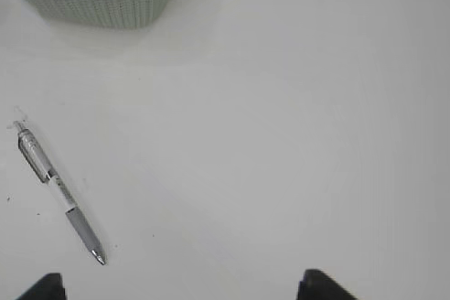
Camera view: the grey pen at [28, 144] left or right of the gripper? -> left
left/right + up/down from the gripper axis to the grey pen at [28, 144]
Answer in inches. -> 5.0 inches to the left; 2.1 inches down
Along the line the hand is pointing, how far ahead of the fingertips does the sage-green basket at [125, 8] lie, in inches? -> about 11.8 inches
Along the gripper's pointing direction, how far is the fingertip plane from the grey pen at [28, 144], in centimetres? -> about 28.3 centimetres
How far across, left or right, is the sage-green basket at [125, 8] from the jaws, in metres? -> 0.038 metres to the left
